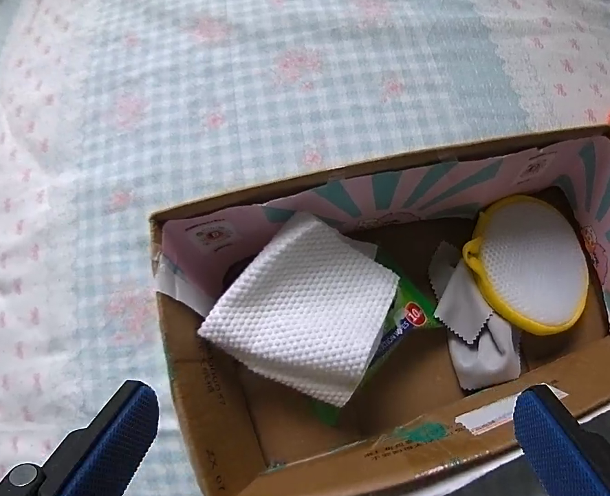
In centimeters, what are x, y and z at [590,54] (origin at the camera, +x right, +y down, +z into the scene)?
(30.9, -22.1, 35.4)

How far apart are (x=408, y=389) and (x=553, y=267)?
144 millimetres

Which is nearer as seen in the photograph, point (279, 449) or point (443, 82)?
point (279, 449)

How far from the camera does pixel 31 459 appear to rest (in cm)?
29.9

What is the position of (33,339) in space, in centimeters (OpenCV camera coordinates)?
(-25.6, 8.1, 33.0)

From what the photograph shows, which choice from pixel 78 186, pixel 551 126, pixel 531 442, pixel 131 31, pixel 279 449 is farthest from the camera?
pixel 131 31

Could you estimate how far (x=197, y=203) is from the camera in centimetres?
23.9

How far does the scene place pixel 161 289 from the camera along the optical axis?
223mm

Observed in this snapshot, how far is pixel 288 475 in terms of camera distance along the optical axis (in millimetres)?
235

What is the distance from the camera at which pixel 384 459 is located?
214mm

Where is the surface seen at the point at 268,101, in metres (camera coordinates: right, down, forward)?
(-0.034, -0.132, 0.367)

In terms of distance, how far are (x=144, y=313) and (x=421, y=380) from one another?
0.22 metres

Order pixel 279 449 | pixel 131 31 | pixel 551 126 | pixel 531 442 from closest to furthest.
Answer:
1. pixel 531 442
2. pixel 279 449
3. pixel 551 126
4. pixel 131 31

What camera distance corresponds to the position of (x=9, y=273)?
35.1cm

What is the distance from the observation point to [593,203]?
0.903ft

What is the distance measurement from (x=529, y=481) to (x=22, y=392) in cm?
44.8

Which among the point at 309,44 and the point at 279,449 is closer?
the point at 279,449

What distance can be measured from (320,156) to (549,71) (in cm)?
25.7

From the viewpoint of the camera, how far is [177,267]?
0.800 feet

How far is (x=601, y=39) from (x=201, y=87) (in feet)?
1.47

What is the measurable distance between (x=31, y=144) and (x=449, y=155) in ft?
1.39

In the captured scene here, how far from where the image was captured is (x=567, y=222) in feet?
0.98

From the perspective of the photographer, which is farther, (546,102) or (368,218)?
(546,102)
